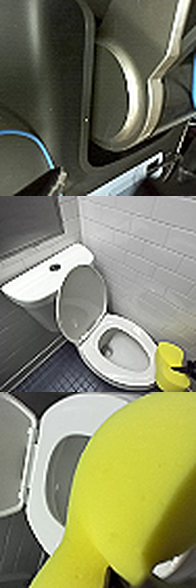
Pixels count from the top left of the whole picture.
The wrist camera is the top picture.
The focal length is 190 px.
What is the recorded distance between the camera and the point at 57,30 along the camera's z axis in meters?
0.172

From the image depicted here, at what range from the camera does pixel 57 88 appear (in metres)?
0.189

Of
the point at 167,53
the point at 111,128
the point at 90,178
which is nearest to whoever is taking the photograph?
the point at 167,53

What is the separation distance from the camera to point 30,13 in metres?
0.169

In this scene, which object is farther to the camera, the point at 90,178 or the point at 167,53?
the point at 90,178

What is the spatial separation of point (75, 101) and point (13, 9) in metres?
0.099

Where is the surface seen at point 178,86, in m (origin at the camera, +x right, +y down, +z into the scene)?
(0.071, -0.010, 0.172)

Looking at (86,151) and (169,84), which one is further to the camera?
(86,151)

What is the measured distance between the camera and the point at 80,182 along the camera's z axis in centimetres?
24.2

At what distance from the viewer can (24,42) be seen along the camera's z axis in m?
0.171

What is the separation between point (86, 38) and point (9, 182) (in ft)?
0.529

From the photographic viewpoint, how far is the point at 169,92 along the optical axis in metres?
0.165

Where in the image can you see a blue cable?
[194,78]

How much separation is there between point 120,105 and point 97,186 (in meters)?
0.161

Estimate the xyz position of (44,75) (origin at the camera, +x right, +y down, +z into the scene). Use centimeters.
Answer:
(-5.4, -2.2, 18.6)

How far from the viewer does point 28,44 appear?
173mm

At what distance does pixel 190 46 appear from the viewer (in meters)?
0.140

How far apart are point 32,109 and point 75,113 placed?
0.148 ft
